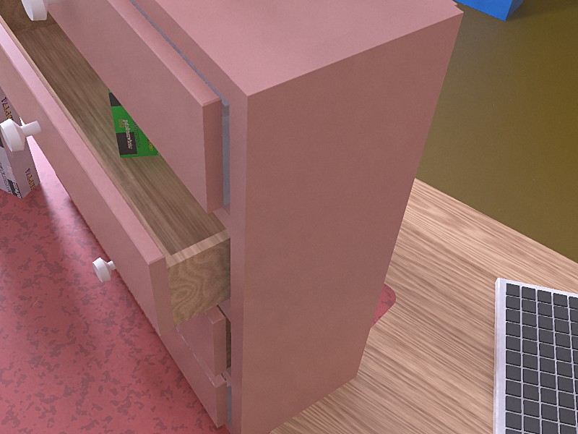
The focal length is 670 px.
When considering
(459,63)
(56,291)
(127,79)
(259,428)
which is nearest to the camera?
(127,79)

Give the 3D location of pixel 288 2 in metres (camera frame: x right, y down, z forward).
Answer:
(0.000, -0.125, 0.392)

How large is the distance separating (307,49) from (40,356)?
52.9 centimetres

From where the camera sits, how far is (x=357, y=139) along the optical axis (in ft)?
1.378

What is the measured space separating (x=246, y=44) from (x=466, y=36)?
7.667ft

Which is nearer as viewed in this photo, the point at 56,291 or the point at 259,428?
the point at 259,428

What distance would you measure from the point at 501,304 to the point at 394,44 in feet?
1.678

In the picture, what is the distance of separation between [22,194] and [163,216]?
398 millimetres

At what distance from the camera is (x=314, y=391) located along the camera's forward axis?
2.284ft

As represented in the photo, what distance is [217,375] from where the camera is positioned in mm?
594

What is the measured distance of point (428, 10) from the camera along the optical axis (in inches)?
15.53

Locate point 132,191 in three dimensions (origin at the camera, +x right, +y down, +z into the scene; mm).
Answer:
(-135, -22, 580)

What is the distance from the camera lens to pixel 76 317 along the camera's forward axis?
2.531 ft

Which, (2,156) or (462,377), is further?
(2,156)

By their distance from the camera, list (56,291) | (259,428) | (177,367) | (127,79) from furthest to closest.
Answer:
(56,291) → (177,367) → (259,428) → (127,79)

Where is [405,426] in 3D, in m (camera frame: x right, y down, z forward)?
(0.124, 0.222, 0.712)

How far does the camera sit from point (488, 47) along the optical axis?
2.481 m

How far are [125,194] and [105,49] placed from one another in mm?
102

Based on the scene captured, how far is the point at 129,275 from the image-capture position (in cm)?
49.3

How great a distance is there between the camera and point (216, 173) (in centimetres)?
40.4

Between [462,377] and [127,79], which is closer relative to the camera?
[127,79]

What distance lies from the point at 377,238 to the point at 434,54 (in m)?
0.173

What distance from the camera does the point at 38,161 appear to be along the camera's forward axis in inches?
36.51
